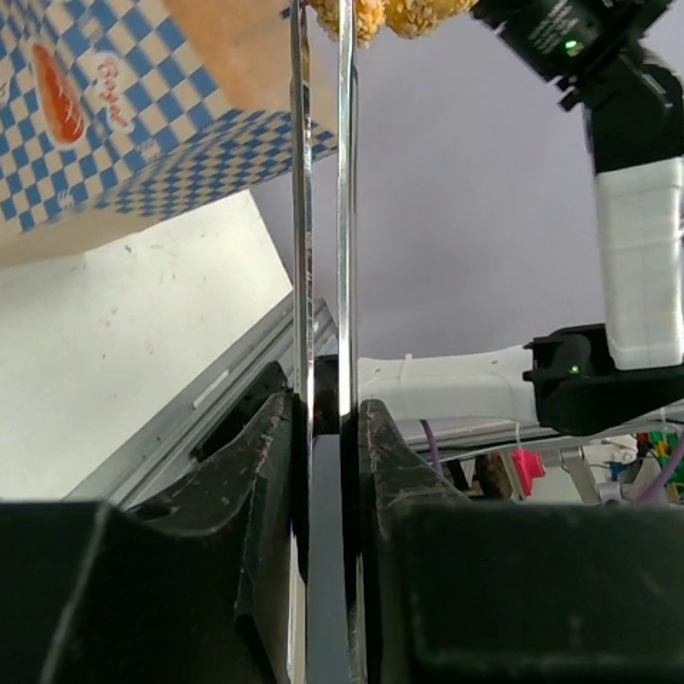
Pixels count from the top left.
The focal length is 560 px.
| the bag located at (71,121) left/right from fingers | left by 14.9cm |
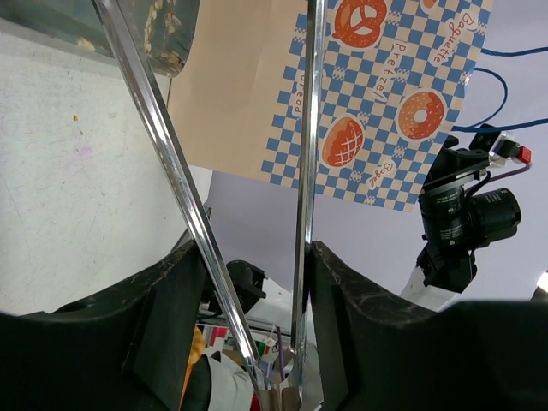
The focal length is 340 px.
| the paper bag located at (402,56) left/right from fingers | right by 13.2cm |
